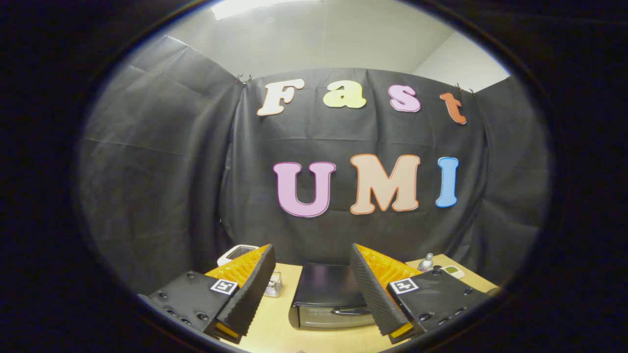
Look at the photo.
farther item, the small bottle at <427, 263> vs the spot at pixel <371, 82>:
spot at pixel <371, 82>
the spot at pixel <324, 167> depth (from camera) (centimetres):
78.2
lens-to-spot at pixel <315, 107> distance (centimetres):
81.9
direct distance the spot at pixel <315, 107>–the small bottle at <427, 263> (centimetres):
102.4
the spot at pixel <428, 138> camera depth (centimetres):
70.0
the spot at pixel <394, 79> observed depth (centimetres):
74.5
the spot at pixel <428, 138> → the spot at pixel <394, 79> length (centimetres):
51.3
